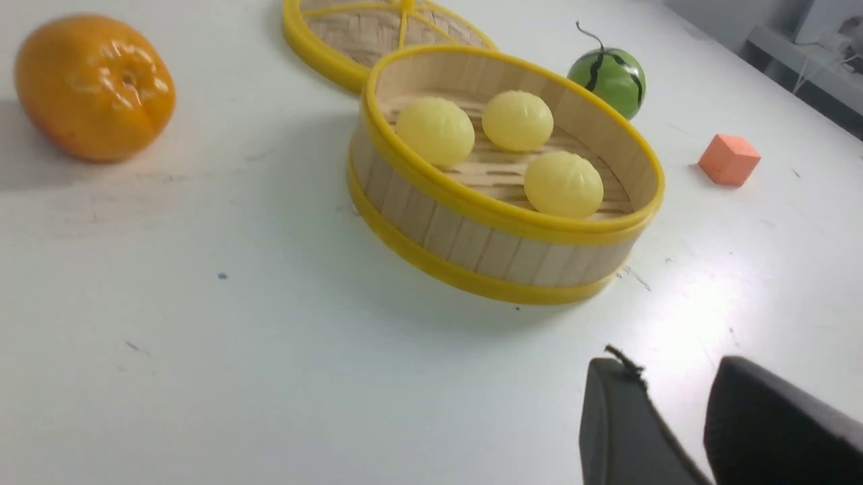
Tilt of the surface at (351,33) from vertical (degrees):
76
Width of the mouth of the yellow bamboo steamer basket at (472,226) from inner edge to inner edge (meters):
0.19
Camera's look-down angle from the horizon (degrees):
38
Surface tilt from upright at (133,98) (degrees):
41
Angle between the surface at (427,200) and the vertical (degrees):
3
